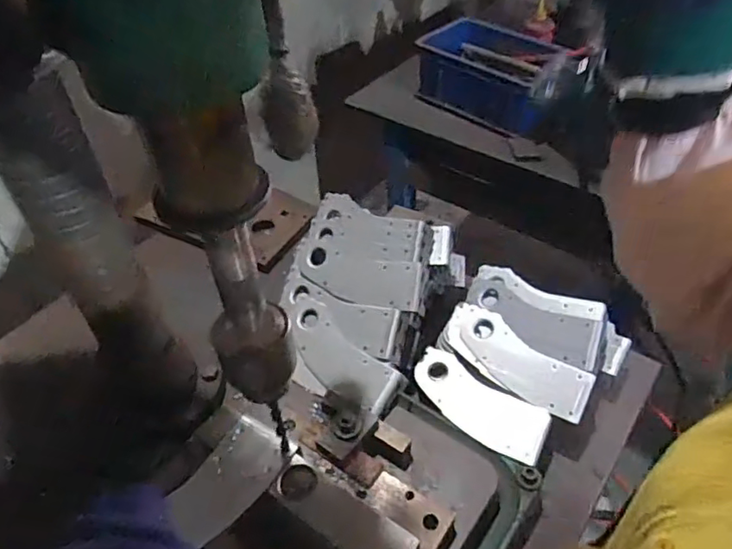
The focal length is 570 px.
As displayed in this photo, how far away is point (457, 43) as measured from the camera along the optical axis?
1290 millimetres

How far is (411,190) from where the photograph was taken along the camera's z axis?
4.660 feet

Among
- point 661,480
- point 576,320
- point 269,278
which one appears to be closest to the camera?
point 661,480

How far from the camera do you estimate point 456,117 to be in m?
1.23

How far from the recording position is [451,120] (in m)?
1.23

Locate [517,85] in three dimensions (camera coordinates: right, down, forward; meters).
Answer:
(0.303, -0.377, 1.139)

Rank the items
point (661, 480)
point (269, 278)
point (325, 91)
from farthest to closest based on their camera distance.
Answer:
point (325, 91)
point (269, 278)
point (661, 480)

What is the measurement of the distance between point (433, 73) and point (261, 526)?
1.01 metres

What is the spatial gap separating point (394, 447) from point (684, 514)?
0.38m

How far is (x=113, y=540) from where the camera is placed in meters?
0.41

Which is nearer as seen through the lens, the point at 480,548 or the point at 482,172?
the point at 480,548

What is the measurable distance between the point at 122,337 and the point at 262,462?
0.42m

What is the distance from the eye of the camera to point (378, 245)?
72.5 cm

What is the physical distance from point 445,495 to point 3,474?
563 millimetres

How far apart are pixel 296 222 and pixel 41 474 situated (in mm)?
533

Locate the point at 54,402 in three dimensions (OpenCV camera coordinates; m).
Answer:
(-0.421, 0.173, 0.769)

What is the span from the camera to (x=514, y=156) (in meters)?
1.15

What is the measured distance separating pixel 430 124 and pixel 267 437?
2.979 feet

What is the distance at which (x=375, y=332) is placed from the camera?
678mm

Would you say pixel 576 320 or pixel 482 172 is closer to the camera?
pixel 576 320

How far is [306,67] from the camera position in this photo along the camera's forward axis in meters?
2.12

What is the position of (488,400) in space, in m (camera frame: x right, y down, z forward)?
(0.146, 0.149, 0.679)
